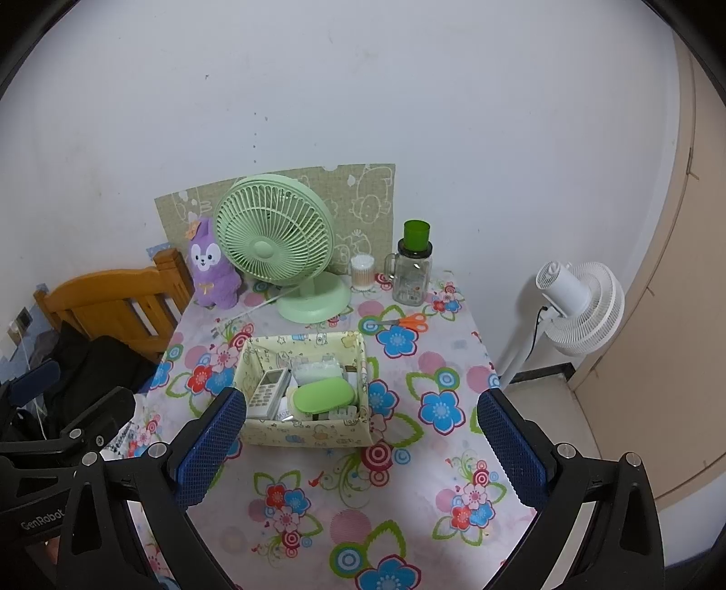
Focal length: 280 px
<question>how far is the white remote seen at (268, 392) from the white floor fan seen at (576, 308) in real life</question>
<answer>Approximately 75.5cm</answer>
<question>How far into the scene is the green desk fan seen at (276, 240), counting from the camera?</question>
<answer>Approximately 40.7cm</answer>
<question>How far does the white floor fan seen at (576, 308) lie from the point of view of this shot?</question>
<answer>Approximately 58.8cm</answer>
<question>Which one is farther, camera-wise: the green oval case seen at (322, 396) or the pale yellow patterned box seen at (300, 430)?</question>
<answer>The green oval case</answer>
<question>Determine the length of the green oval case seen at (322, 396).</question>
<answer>Approximately 9.1cm</answer>
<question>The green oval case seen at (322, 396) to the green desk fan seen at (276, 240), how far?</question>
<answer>Approximately 24.7cm</answer>
